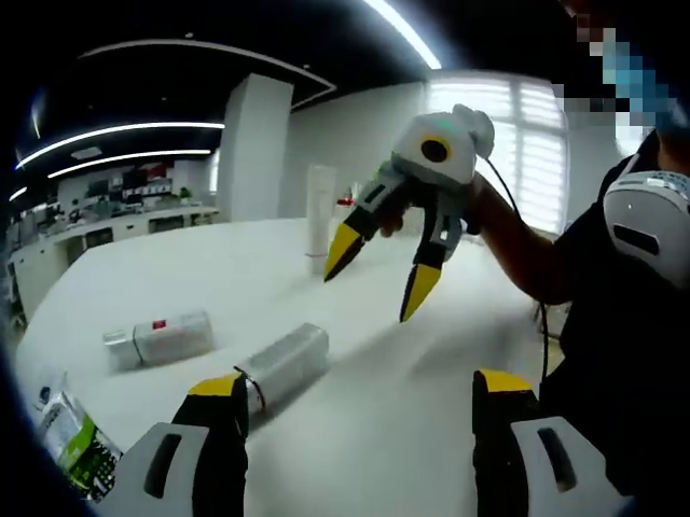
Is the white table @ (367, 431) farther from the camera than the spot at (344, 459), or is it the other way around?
white table @ (367, 431)
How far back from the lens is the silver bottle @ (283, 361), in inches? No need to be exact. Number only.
5
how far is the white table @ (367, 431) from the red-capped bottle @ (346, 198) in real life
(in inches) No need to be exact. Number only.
16
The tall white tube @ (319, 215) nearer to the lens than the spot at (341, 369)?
No
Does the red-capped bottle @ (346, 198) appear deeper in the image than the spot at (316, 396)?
Yes
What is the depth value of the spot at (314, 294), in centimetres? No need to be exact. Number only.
32
